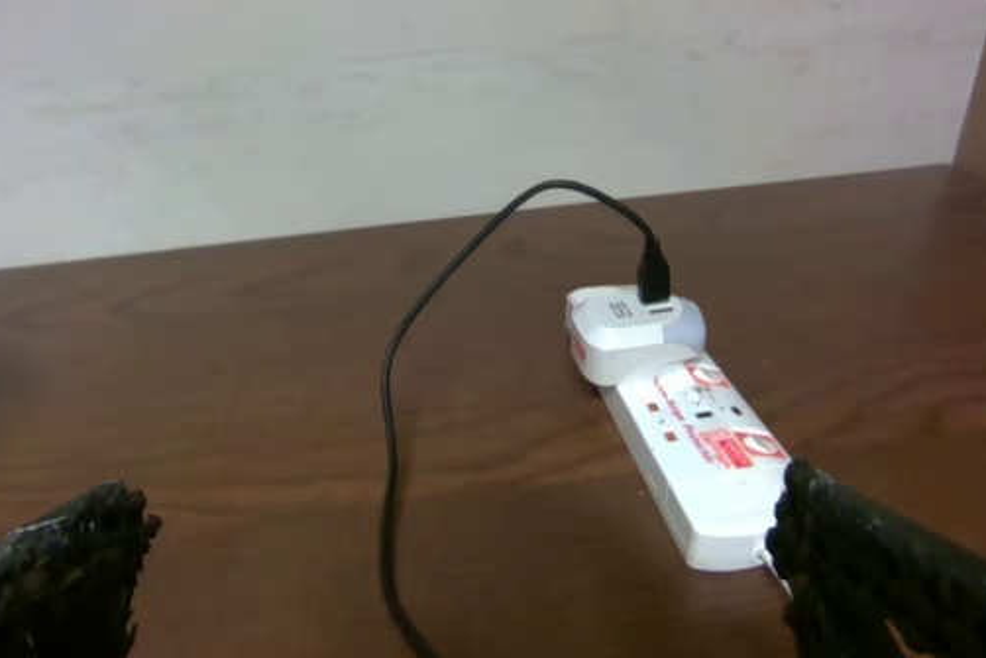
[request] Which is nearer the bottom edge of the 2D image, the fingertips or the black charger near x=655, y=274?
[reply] The fingertips
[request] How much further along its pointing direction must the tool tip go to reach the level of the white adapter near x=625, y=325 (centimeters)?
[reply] Roughly 23.0 cm
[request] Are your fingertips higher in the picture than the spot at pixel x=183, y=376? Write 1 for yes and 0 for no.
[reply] 0
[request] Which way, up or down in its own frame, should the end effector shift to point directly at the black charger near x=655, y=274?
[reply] Down
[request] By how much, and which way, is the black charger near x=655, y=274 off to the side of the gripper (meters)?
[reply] Right 0.113 m
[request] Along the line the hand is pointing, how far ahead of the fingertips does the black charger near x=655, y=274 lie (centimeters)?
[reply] Roughly 24.7 cm
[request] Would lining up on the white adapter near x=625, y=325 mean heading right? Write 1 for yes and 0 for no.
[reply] 1
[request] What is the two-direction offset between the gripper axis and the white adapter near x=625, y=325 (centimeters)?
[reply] Right 9.5 cm / down 8.0 cm
